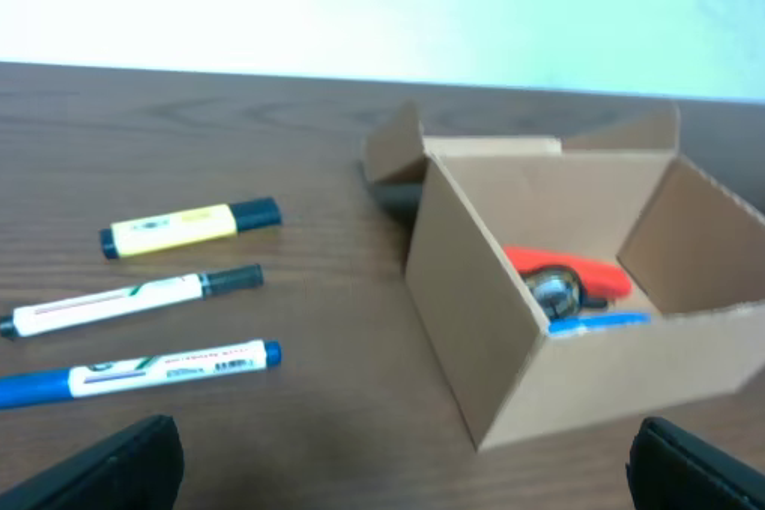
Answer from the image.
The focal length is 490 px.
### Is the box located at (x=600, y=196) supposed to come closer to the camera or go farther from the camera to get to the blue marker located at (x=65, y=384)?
Closer.

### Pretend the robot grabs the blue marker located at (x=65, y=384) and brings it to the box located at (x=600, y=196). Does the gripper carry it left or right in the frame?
Right.

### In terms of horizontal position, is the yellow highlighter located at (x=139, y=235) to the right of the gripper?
Nope.

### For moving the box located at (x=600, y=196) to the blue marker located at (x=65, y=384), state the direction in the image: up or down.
Down.

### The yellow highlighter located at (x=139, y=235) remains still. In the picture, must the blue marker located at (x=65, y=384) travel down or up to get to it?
Up.

